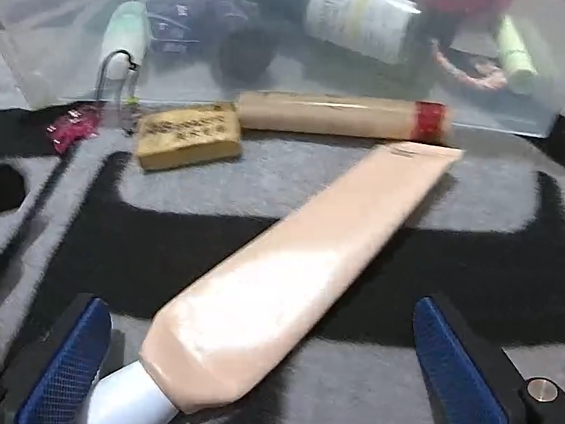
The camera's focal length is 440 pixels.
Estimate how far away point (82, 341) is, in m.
0.091
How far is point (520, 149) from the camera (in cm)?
15.6
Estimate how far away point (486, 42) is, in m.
0.132
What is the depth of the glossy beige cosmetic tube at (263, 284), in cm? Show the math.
Physical size: about 3.1 cm
Endpoints: (237, 251), (305, 336)
Size in pixels = sqrt((305 - 237)^2 + (336 - 251)^2) = 109 px
Depth = focal length * physical size / size in pixels = 440 * 3.1 / 109 = 12.5 cm
